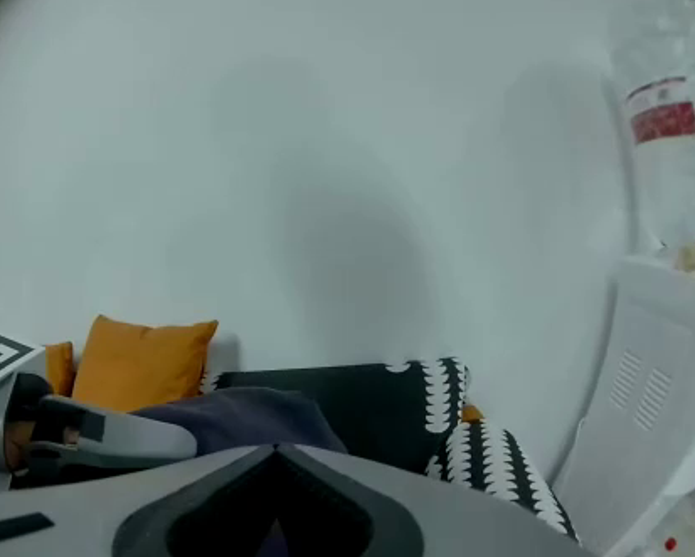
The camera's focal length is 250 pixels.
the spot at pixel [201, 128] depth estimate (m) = 0.427
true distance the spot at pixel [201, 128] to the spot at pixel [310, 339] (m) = 0.483
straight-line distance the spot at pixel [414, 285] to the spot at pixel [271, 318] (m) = 0.284
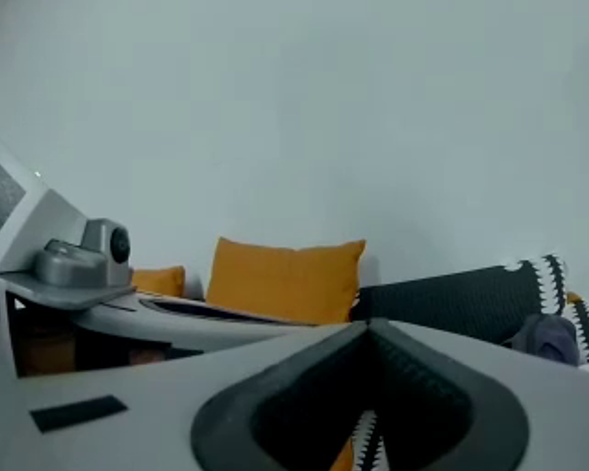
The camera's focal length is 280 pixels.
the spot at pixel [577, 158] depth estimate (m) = 0.413
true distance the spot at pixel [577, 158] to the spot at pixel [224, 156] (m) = 0.886
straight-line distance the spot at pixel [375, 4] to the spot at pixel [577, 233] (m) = 0.758
